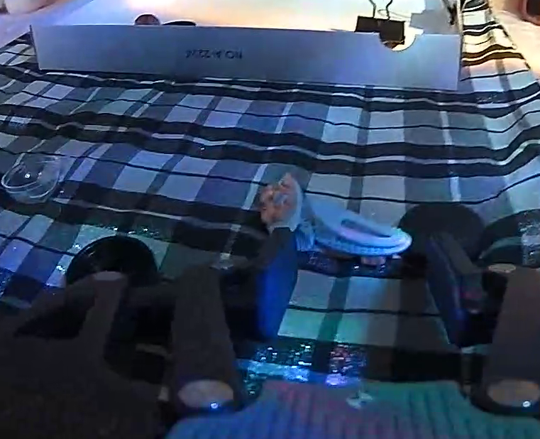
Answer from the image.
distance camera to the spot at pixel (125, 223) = 8.4 in.
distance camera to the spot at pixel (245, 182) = 9.1 in.
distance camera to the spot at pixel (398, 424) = 2.2 in.
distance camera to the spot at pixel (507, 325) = 2.9 in.
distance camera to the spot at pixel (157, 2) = 18.2 in.
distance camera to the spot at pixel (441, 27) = 13.5 in.
